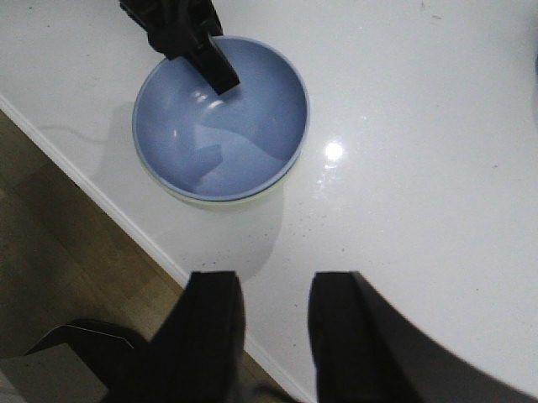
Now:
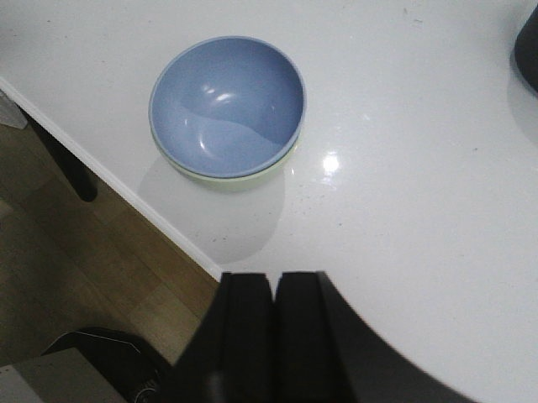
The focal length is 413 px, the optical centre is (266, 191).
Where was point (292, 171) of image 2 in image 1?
[292, 187]
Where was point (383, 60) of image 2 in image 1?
[396, 61]
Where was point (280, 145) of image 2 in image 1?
[279, 160]
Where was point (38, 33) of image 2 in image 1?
[17, 22]
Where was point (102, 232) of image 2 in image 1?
[96, 221]
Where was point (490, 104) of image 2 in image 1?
[512, 115]
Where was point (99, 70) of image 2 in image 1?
[83, 67]
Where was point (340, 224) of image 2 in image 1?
[343, 249]
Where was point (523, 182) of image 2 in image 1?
out of view
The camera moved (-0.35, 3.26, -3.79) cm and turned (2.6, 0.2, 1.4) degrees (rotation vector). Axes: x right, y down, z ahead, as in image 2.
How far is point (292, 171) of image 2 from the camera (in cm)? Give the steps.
Match in image 1: (292, 187)
Lens distortion: small
Without the rotation = (292, 187) rotated by (-2.6, -0.2, -1.4) degrees = (291, 205)
Disparity in y = 205 - 171 = 34 px
Pixels from centre = 205 - 191 = 14 px
Depth = (focal length * move down - pixels from centre * move ahead) / disparity = (413 * 3.26 - 14 * (-3.79)) / 34 = (1346.38 - (-53.06)) / 34 = 1399.44 / 34 = 41.2 cm
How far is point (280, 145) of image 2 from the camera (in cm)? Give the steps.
Match in image 1: (279, 160)
Lens distortion: small
Without the rotation = (279, 160) rotated by (-2.6, -0.2, -1.4) degrees = (277, 179)
Disparity in y = 179 - 145 = 34 px
Pixels from centre = 179 - 191 = -12 px
Depth = (focal length * move down - pixels from centre * move ahead) / disparity = (413 * 3.26 - (-12) * (-3.79)) / 34 = (1346.38 - 45.48) / 34 = 1300.9 / 34 = 38.3 cm
